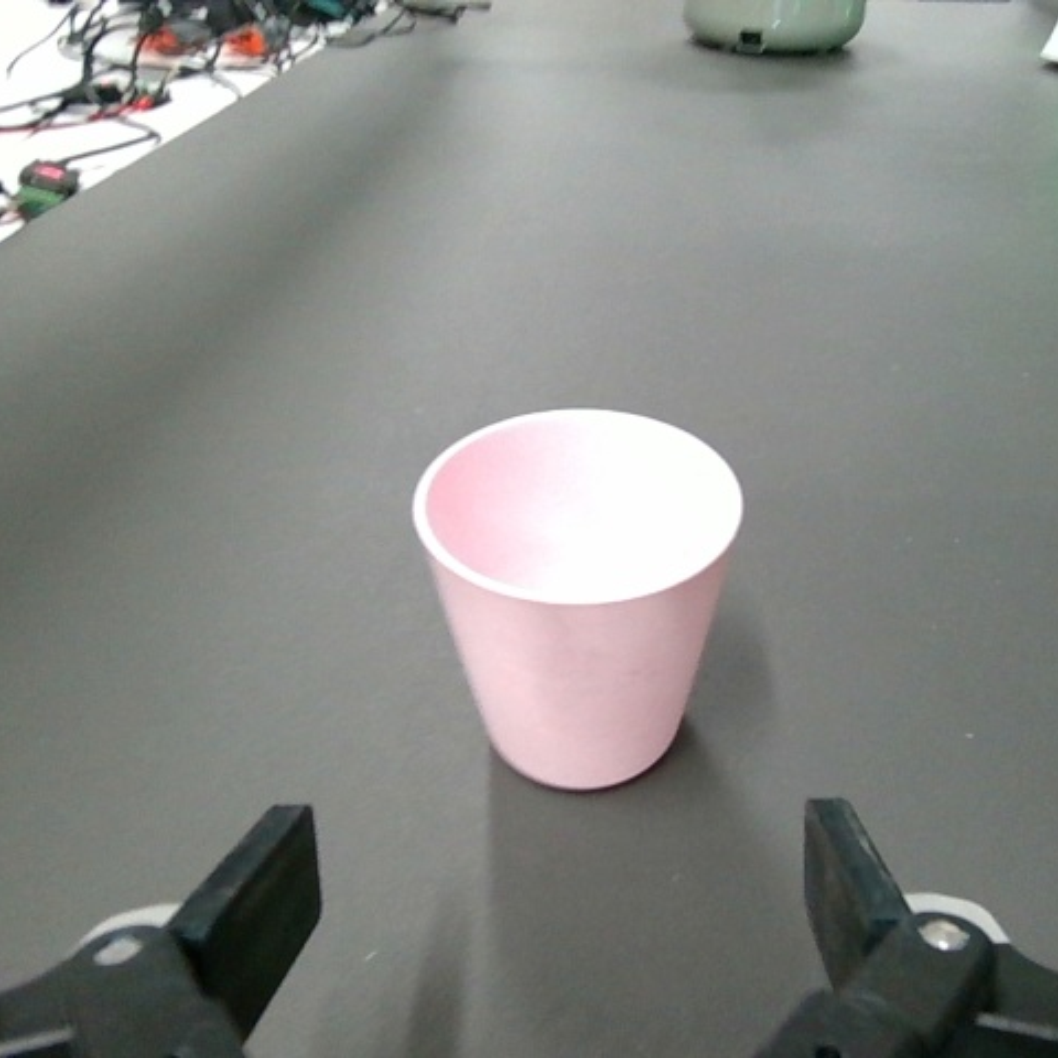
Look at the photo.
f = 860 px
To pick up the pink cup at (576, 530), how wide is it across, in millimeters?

approximately 69 mm

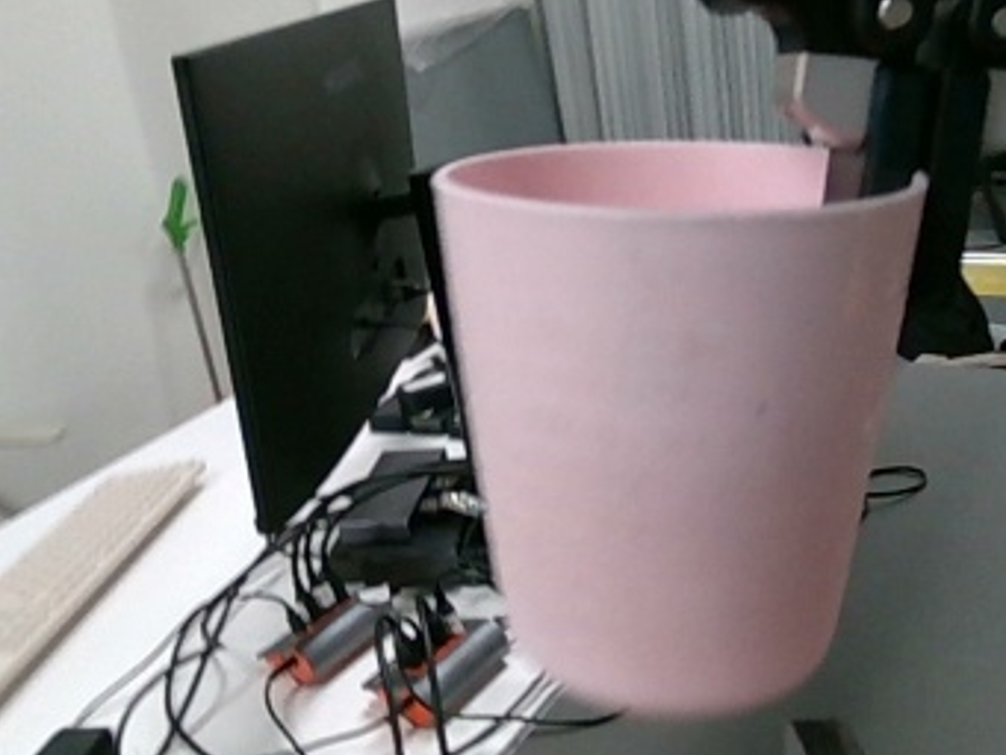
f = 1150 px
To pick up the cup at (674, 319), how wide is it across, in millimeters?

approximately 74 mm

